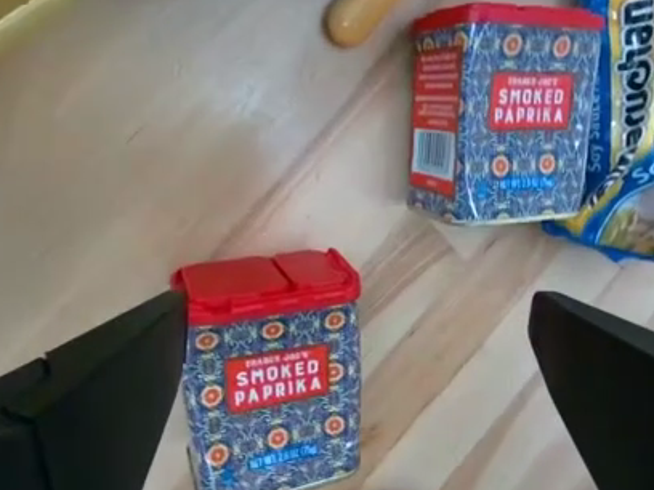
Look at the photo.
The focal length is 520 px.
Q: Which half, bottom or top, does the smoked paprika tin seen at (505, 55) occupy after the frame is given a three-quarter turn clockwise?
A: top
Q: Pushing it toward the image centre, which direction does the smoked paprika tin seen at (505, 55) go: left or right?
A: left
